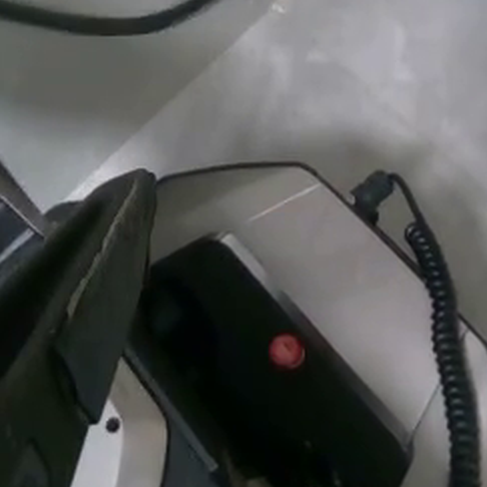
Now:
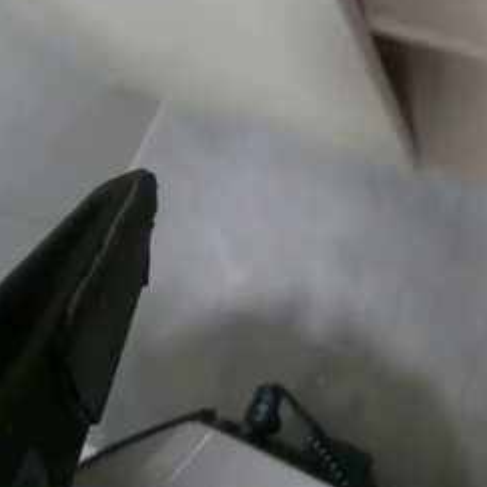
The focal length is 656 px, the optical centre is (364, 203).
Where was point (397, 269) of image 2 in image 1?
out of view
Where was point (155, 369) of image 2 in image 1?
[286, 134]
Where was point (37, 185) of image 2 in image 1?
out of view
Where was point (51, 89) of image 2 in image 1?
out of view
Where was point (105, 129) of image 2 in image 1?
out of view
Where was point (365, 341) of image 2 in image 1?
out of view
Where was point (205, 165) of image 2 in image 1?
out of view
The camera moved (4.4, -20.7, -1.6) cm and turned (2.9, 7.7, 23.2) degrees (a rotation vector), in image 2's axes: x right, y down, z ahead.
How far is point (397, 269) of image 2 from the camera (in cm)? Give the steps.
Same point in image 1: out of view, so can't triangulate
Depth by eye: about 83.6 cm
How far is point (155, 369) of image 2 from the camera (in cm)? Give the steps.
Same point in image 1: (286, 134)
Lens distortion: small
Corrected for the turn = (286, 134) rotated by (-2.9, -7.7, -23.2) degrees = (182, 220)
Shift in y = 220 - 369 = -149 px
Pixels from centre = 220 - 203 = 17 px
Depth = (focal length * move down - pixels from centre * move ahead) / shift = (656 * (-20.7) - 17 * (-1.6)) / (-149) = (-13579.2 - (-27.2)) / (-149) = -13552 / (-149) = 91.0 cm
